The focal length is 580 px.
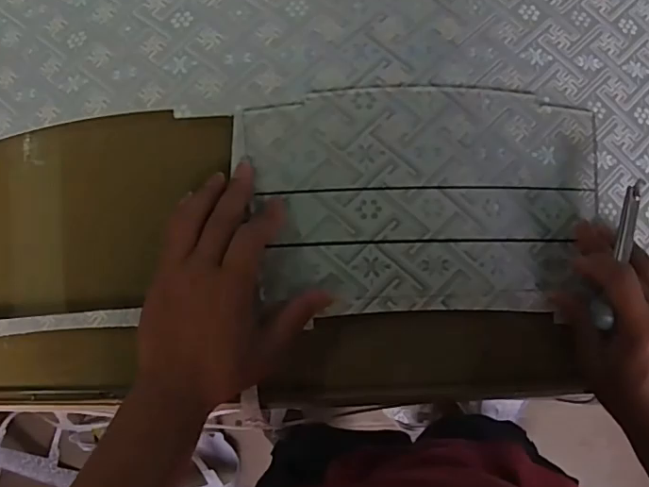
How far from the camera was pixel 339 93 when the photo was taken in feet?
1.405

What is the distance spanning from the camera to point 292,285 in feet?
1.340

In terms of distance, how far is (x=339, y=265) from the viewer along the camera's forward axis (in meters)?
0.413

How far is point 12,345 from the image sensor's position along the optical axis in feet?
1.383

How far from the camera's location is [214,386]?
366mm

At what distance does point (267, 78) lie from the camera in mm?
432

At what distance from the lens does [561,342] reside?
0.401 meters

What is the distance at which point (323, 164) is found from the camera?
422 mm

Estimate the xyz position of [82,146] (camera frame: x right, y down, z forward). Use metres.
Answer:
(-0.194, -0.084, 0.436)

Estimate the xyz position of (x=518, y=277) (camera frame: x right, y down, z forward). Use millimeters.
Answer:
(142, 22, 408)

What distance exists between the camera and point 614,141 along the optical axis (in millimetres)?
419
